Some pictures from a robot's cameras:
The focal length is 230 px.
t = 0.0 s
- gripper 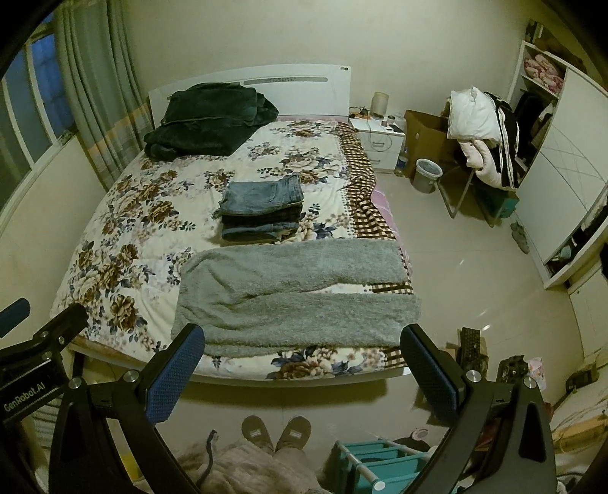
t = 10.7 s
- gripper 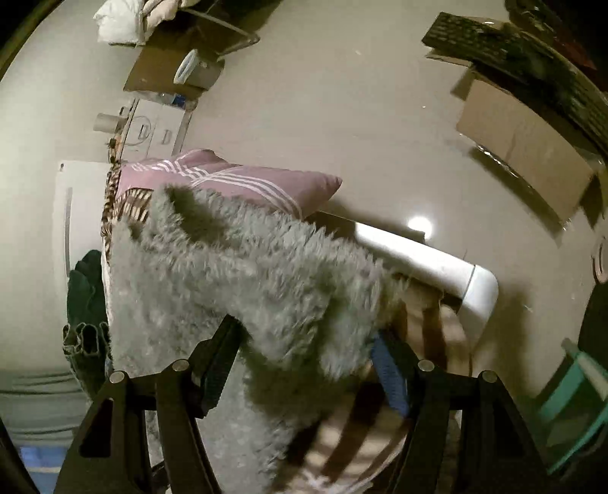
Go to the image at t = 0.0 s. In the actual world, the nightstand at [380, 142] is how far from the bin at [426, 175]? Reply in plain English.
The distance of the nightstand at [380, 142] from the bin at [426, 175] is about 0.52 m.

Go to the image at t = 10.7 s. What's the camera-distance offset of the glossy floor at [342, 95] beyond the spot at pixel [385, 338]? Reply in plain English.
Seen from the camera, the glossy floor at [342, 95] lies further off than the spot at pixel [385, 338] by about 0.54 m.

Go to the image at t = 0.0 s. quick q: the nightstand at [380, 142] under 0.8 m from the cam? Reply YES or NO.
NO

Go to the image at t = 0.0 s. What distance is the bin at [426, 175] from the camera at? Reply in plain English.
The range from the camera to the bin at [426, 175] is 1.80 m.

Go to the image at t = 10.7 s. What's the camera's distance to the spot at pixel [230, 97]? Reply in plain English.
The spot at pixel [230, 97] appears at a camera distance of 1.01 m.

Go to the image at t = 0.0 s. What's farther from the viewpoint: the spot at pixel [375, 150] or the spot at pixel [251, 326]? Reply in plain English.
Between the spot at pixel [375, 150] and the spot at pixel [251, 326], the more distant from the lens is the spot at pixel [375, 150].

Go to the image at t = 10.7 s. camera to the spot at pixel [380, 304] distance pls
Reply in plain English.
The spot at pixel [380, 304] has a depth from the camera of 0.09 m.

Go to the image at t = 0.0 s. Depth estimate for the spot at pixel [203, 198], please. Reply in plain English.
The spot at pixel [203, 198] is at a depth of 1.15 m.

